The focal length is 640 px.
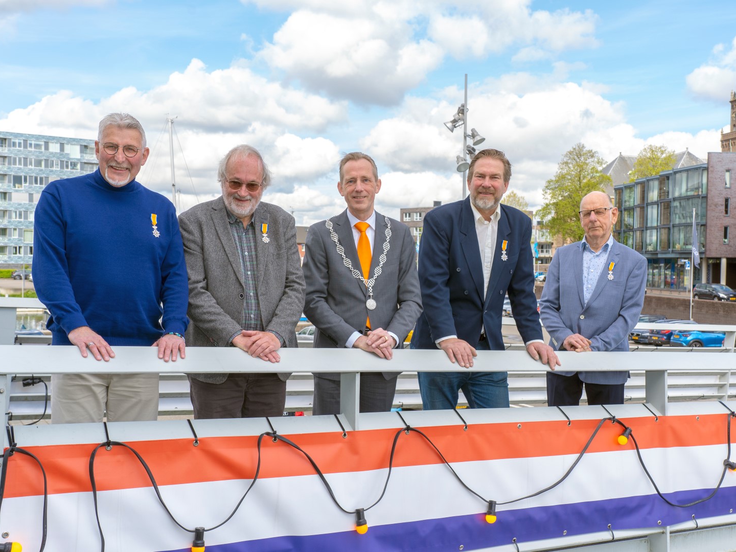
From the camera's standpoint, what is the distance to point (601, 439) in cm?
299

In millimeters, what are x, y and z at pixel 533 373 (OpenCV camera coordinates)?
(1678, 988, 6452)

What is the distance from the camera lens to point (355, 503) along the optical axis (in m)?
2.49

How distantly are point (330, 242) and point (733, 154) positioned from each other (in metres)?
64.2

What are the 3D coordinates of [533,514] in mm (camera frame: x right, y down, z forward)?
(731, 1051, 2803)

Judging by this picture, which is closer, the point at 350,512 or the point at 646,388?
the point at 350,512

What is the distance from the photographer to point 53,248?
2605 mm

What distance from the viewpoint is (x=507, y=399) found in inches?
136

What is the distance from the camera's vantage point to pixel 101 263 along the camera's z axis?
2.69 metres

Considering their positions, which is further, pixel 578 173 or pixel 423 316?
pixel 578 173

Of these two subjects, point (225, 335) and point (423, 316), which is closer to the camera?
point (225, 335)

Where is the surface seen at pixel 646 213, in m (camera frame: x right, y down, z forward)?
(28.65, -6.43, 65.06)

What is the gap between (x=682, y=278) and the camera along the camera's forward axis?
58.7m

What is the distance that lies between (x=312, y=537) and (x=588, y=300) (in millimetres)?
2215

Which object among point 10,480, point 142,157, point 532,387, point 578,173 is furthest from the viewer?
point 578,173

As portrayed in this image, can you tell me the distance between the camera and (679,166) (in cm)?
7893

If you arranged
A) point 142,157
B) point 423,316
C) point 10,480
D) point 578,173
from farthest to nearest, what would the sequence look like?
1. point 578,173
2. point 423,316
3. point 142,157
4. point 10,480

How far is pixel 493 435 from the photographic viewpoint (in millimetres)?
2774

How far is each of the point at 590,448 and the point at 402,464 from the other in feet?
3.20

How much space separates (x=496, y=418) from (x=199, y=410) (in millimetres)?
1366

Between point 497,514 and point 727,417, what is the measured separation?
1449 mm

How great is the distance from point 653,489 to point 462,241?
1.56 meters

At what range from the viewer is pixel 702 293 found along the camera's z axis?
44397 millimetres
